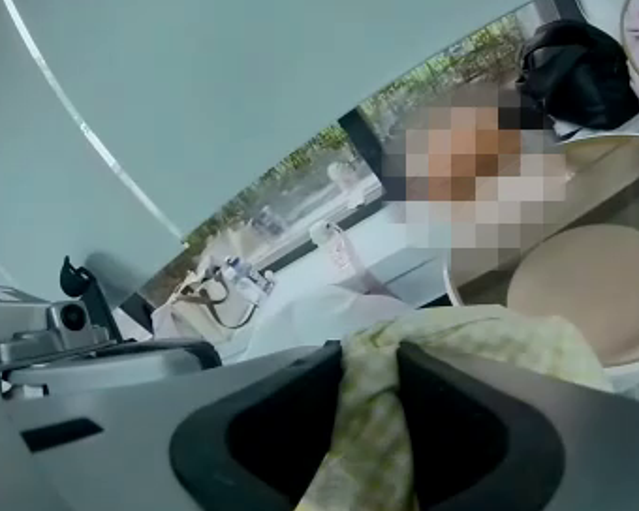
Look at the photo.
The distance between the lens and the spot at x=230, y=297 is 47 inches.
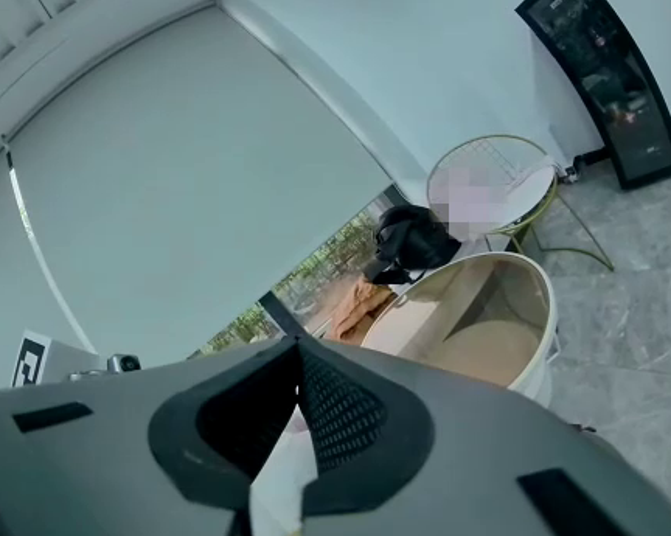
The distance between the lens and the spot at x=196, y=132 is 35 inches.
